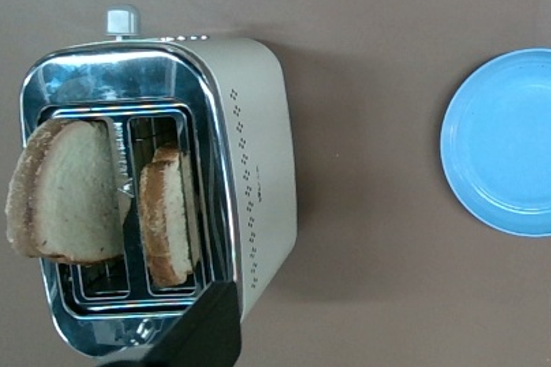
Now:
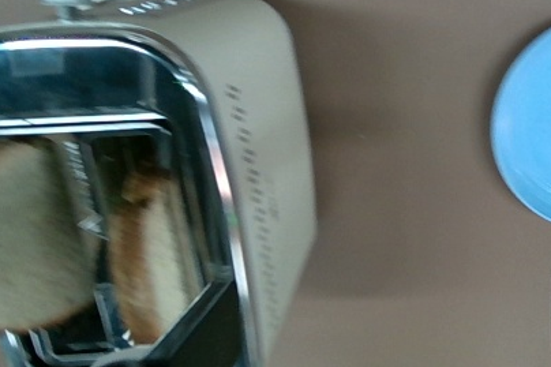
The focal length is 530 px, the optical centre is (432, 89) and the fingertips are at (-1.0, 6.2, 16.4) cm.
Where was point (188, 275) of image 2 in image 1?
[191, 227]
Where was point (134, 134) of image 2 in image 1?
[163, 116]
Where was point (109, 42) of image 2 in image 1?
[152, 53]
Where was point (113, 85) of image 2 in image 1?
[152, 80]
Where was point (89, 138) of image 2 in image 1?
[131, 120]
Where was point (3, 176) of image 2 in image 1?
[71, 141]
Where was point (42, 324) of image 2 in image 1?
[82, 260]
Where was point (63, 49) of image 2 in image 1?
[119, 56]
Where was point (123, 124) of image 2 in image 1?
[156, 109]
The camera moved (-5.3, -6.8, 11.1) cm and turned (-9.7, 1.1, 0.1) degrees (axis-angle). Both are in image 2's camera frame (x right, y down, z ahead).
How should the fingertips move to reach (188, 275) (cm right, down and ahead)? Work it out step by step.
Same point in image 1: (191, 227)
Lens distortion: small
Corrected for the turn = (191, 227) rotated by (9.7, -1.1, -0.1) degrees = (186, 136)
Disparity in y = 136 - 275 = -139 px
Pixels from centre = 136 - 89 = 47 px
Depth = (focal length * move down - pixels from centre * move ahead) / disparity = (530 * (-6.8) - 47 * 11.1) / (-139) = (-3604 - 521.7) / (-139) = -4125.7 / (-139) = 29.7 cm
Right of the camera: about -13.8 cm
Down from the camera: about 10.5 cm
From the fingertips = (right, down, depth) - fingertips = (-13.8, 10.5, 29.7) - (-1.0, 6.2, 16.4) = (-12.8, 4.3, 13.3) cm
Between the fingers? no
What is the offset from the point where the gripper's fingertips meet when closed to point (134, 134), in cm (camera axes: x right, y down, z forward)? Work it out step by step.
Same point in image 1: (163, 116)
Lens distortion: small
Corrected for the turn = (163, 116) rotated by (9.7, -1.1, -0.1) degrees = (148, 26)
Disparity in y = 26 - 134 = -108 px
Pixels from centre = 26 - 89 = -63 px
Depth = (focal length * move down - pixels from centre * move ahead) / disparity = (530 * (-6.8) - (-63) * 11.1) / (-108) = (-3604 - (-699.3)) / (-108) = -2904.7 / (-108) = 26.9 cm
Right of the camera: about -15.3 cm
Down from the camera: about 2.3 cm
From the fingertips = (right, down, depth) - fingertips = (-15.3, 2.3, 26.9) - (-1.0, 6.2, 16.4) = (-14.3, -3.9, 10.5) cm
Between the fingers? no
